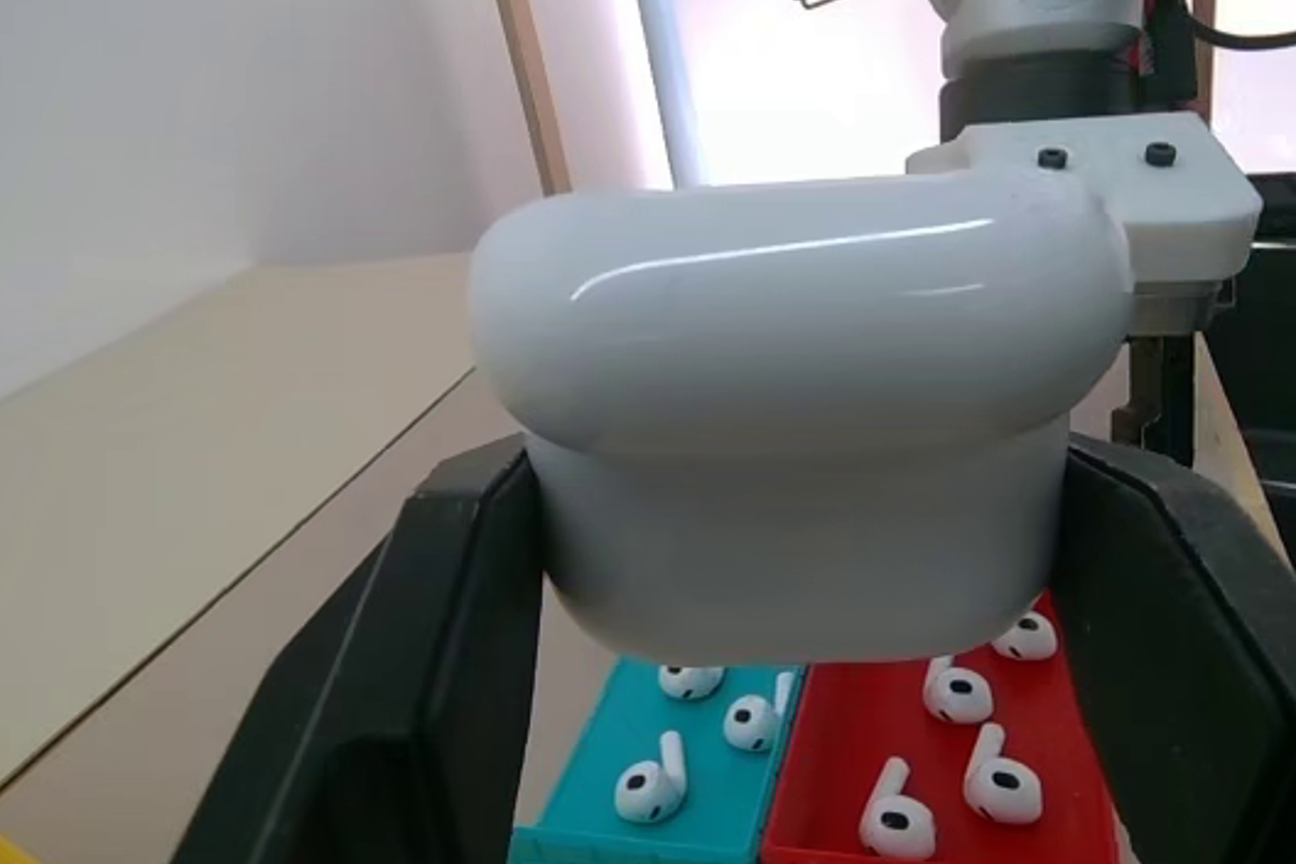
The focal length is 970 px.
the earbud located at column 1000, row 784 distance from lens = 23 centimetres
